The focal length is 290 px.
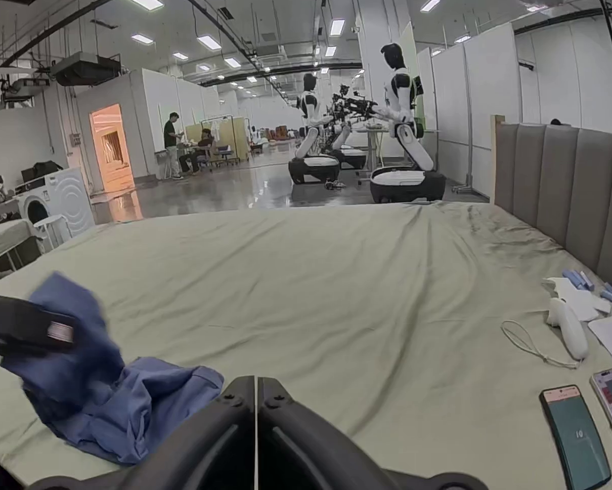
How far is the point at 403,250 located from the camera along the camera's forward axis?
0.730 m

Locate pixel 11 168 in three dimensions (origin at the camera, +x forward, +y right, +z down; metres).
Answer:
(4.267, -6.982, -2.049)

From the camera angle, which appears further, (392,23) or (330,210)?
(392,23)

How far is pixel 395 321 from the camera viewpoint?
0.470m

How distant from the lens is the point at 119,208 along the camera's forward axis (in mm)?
4258

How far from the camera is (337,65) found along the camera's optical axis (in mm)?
7183

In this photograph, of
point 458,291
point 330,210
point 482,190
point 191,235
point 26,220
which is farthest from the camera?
point 482,190

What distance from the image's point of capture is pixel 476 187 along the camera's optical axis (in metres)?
3.097

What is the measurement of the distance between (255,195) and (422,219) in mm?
3206

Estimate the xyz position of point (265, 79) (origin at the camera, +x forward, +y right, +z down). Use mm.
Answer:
(7195, -949, -4642)

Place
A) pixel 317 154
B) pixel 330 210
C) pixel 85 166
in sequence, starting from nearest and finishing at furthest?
pixel 330 210, pixel 317 154, pixel 85 166

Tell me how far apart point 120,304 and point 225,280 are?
24.7 centimetres

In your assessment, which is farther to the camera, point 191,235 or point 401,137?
point 401,137

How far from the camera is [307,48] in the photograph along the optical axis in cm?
721.6

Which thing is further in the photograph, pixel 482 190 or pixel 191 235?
pixel 482 190

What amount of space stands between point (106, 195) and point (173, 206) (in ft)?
11.814

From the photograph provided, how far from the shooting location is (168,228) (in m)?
1.063

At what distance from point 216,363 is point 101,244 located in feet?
2.952

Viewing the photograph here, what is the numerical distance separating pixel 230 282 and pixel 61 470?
48.8 centimetres

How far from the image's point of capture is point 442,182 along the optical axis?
2527 mm

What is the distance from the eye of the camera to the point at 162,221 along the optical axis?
117.4 cm

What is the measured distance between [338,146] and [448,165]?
2.101 metres

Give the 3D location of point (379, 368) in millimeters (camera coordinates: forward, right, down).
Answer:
(373, 107, 168)
